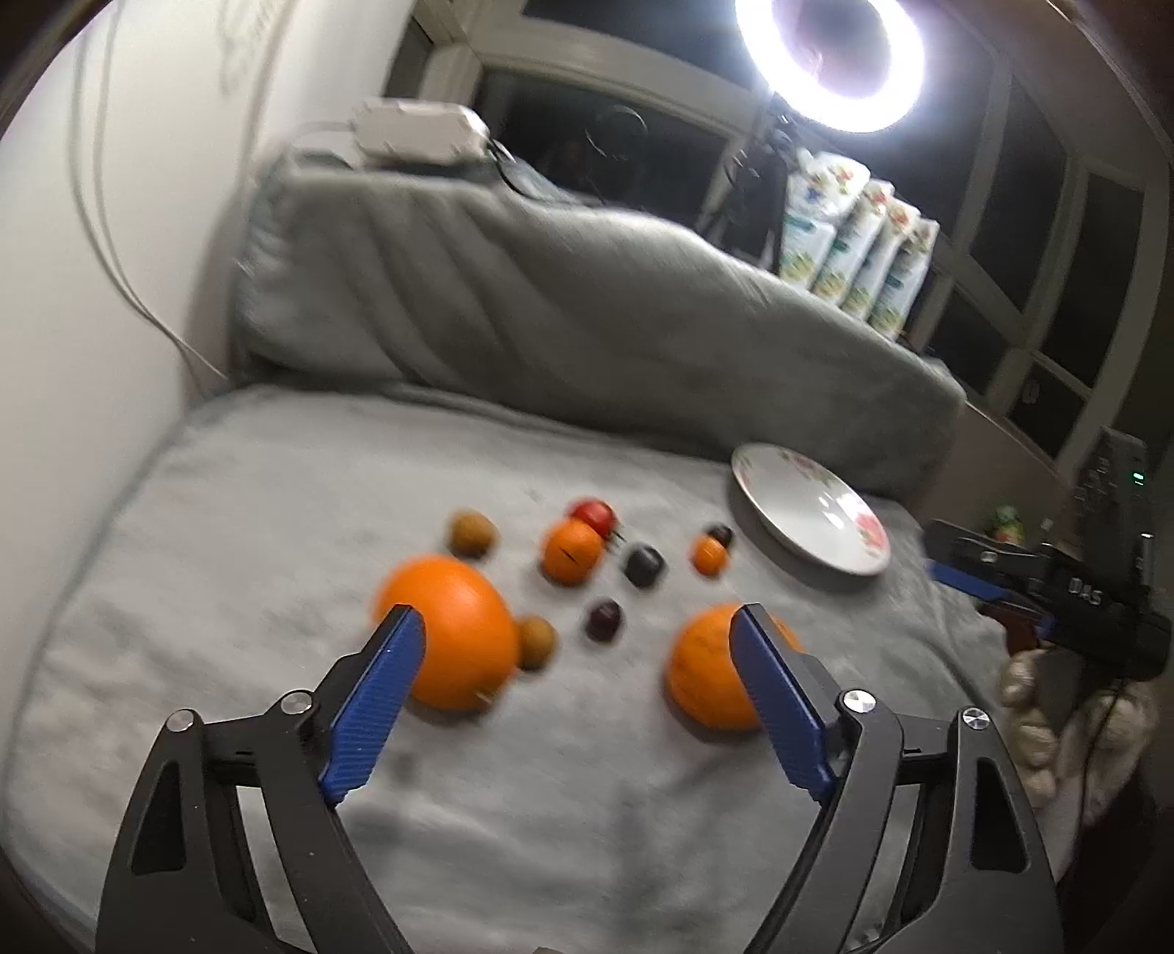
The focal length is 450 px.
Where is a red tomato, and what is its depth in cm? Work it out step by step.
Position in the image: (593, 511)
Endpoints: (575, 502), (616, 528)
Span in pixels = sqrt((616 - 575)^2 + (528 - 502)^2) = 49 px
Actual span ≈ 3.2 cm
Depth = focal length * actual span / span in pixels = 450 * 3.2 / 49 = 29.4 cm
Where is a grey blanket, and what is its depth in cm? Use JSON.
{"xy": [572, 820], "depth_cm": 15.7}
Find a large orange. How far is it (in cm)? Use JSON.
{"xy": [470, 637], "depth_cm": 17.0}
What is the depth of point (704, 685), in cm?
19.8
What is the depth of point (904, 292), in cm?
51.5
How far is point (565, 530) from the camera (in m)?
0.265
